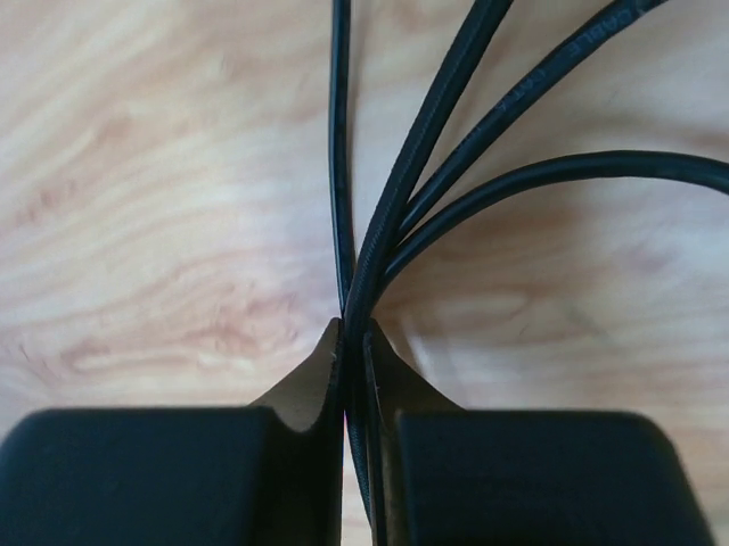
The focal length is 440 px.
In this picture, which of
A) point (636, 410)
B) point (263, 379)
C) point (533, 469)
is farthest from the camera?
point (263, 379)

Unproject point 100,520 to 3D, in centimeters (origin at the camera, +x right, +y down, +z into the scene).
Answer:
(-1.7, 1.7, 2.9)

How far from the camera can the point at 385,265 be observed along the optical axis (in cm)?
12.8

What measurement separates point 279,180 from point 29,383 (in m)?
0.268

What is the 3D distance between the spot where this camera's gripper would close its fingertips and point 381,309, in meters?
0.011

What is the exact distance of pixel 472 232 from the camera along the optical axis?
0.399ft

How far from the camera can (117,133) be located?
15.8 centimetres

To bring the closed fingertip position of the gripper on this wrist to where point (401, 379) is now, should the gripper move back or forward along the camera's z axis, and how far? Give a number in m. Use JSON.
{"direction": "back", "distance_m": 0.057}

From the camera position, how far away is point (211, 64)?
5.14 inches

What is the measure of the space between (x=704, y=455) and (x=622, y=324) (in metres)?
0.048

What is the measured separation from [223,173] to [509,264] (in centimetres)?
9.5

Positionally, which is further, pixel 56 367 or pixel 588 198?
pixel 56 367

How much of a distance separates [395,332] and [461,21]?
9.2 cm

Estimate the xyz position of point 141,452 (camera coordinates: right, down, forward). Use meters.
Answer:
(-0.016, 0.013, 0.032)

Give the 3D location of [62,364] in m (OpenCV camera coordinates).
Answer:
(-0.177, 0.056, 0.259)

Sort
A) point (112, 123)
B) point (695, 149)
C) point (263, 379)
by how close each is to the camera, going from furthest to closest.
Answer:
point (263, 379) → point (112, 123) → point (695, 149)

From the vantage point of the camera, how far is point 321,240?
0.471 feet

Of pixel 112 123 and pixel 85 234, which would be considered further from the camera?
pixel 85 234

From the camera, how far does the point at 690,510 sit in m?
0.030

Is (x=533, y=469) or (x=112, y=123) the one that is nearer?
(x=533, y=469)

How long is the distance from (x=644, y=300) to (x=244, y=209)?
0.122m

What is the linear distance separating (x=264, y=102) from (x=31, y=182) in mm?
132

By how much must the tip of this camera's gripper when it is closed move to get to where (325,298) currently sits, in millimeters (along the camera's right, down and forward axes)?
(-11, -11, 5)

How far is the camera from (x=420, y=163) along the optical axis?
0.380ft

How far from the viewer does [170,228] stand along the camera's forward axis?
169 mm

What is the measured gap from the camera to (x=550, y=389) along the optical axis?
0.134 meters

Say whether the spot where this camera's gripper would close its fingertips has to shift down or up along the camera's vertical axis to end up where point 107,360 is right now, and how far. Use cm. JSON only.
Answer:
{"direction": "down", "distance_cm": 2.8}
